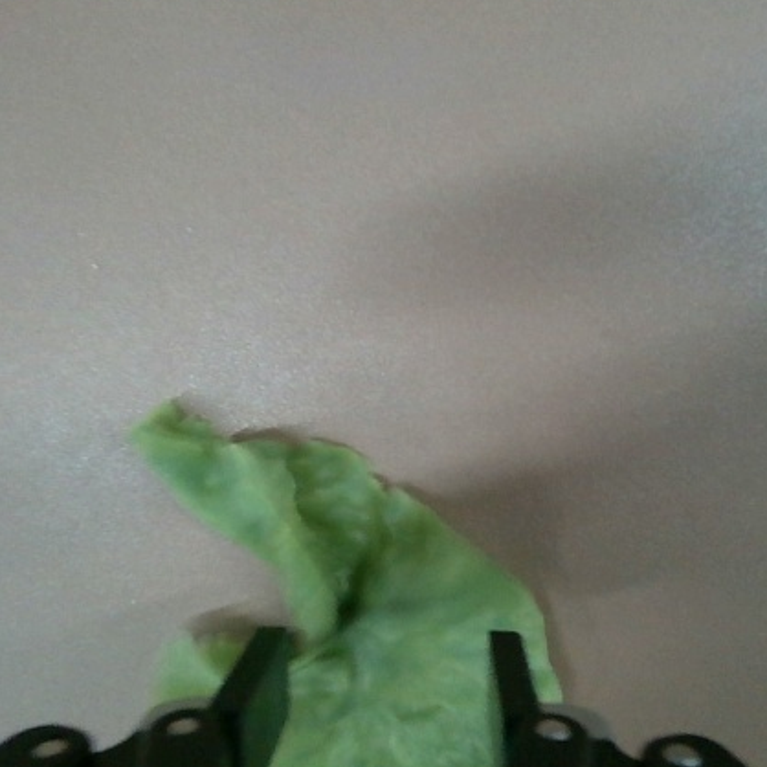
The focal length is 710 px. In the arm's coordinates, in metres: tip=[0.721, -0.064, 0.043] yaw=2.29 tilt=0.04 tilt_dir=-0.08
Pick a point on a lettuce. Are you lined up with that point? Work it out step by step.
Lettuce: pixel (344, 643)
Going straight down, the gripper lands at: (400, 618)
Gap right in the picture ≈ -0.017 m
Gap up in the picture ≈ -0.007 m
Picture right, in the arm's axes = (cos(yaw), sin(yaw)) = (cos(2.29), sin(2.29)) = (-0.659, 0.752)
Picture up, in the arm's axes = (-sin(yaw), cos(yaw)) = (-0.752, -0.659)
Move = gap right · picture right + gap up · picture up = -0.017 · (-0.659, 0.752) + (-0.007) · (-0.752, -0.659) = (0.016, -0.008) m
Target = tip + move = (0.721, -0.064) + (0.016, -0.008) = (0.737, -0.072) m
Length of the move = √(0.016² + (-0.008)²) = 0.018 m
Lined up (within 0.02 m)? 0.018 < 0.02, so yes
